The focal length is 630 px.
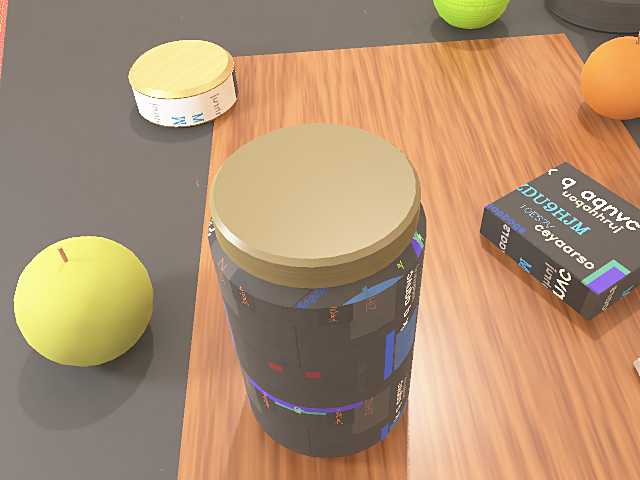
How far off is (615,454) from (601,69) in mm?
280

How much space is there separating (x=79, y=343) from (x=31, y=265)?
50mm

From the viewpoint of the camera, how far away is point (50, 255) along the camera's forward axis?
0.326m

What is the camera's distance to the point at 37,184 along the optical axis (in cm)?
46.6

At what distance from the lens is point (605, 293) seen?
1.128 ft

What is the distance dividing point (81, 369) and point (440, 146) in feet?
0.961

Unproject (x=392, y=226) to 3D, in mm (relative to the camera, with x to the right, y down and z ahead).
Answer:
(25, -5, 215)

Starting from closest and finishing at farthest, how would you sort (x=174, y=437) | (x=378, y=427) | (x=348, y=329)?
(x=348, y=329) → (x=378, y=427) → (x=174, y=437)

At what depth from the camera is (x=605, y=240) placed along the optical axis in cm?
36.8

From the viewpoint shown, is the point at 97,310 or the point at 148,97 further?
the point at 148,97

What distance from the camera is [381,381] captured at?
10.53 inches

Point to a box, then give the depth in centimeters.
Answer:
(570, 237), 37.1 centimeters

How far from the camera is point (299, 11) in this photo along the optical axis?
0.633 m

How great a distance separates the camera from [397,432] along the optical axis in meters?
0.318

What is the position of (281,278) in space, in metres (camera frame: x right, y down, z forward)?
(-0.013, 0.013, 0.214)

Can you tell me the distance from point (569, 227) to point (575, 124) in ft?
0.472

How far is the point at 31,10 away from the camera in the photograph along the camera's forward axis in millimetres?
663

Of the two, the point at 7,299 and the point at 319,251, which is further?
the point at 7,299
